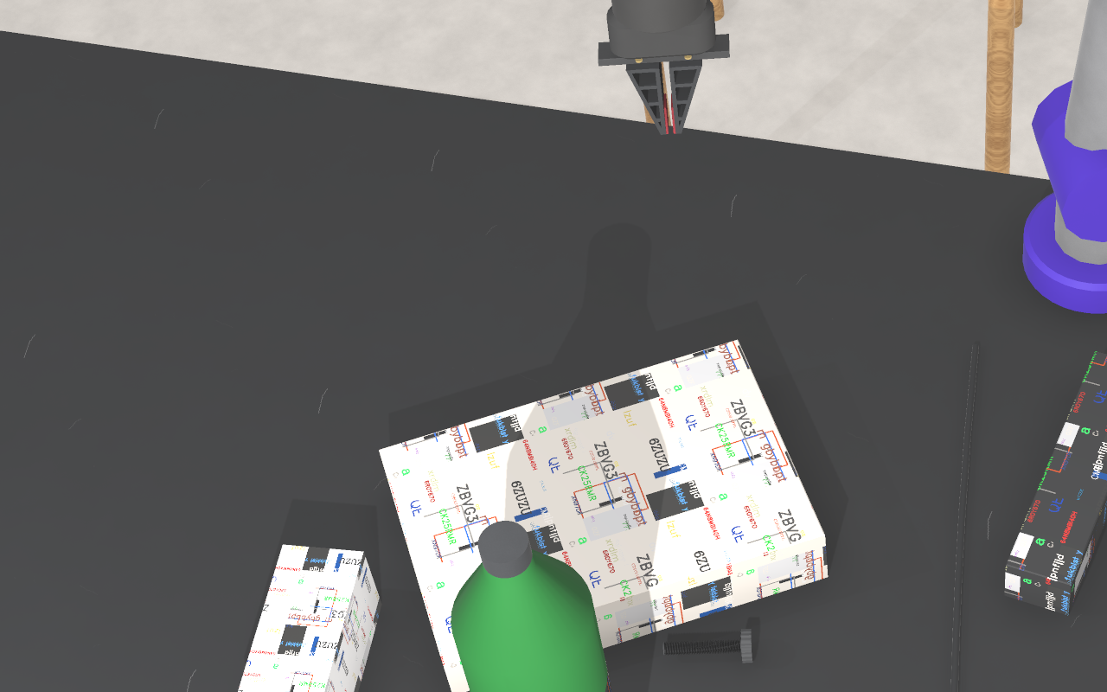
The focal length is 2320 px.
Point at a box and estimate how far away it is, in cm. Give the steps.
Location: (618, 497)
Endpoints: (415, 572), (790, 457)
Apparent size = √((790 - 415)² + (572 - 457)²) = 392 px
Actual size ≈ 28.3 cm
Distance = focal length × actual size / apparent size = 2320 × 28.3 / 392 = 167.5 cm
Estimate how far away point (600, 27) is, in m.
3.030
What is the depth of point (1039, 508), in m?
1.645
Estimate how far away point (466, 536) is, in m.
1.674
